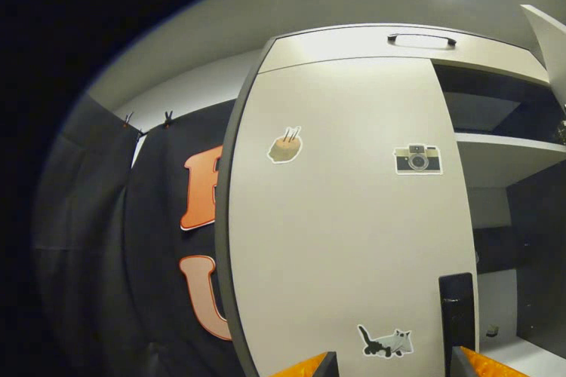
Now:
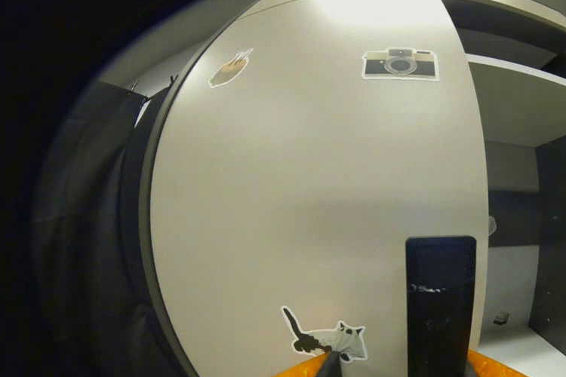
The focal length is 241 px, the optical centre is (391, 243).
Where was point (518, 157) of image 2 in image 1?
[493, 197]
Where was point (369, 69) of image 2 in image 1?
[399, 166]
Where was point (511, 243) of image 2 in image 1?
[494, 269]
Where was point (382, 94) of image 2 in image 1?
[409, 186]
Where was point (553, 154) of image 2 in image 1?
[520, 195]
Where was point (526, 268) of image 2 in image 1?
[508, 287]
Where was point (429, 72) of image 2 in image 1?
[436, 167]
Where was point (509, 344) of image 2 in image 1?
[505, 348]
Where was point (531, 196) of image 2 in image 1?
[505, 229]
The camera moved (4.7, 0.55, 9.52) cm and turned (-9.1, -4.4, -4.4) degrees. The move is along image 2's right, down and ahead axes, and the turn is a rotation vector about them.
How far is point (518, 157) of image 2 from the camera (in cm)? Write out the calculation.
Same point in image 1: (493, 197)
Lens distortion: too large to triangulate
Estimated depth ≈ 40.9 cm
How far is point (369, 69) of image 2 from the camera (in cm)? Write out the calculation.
Same point in image 1: (399, 166)
Lens distortion: too large to triangulate
Estimated depth ≈ 11.6 cm
